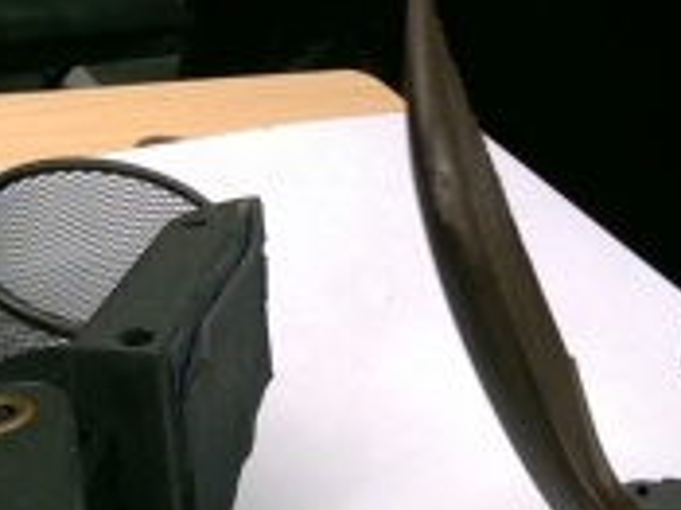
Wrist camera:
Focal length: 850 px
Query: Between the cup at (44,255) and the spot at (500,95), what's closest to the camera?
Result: the cup at (44,255)
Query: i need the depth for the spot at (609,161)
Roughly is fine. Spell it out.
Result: one hundred thirty-three centimetres
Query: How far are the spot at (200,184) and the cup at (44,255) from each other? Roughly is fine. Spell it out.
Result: nineteen centimetres
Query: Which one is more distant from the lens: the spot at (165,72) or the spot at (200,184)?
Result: the spot at (165,72)
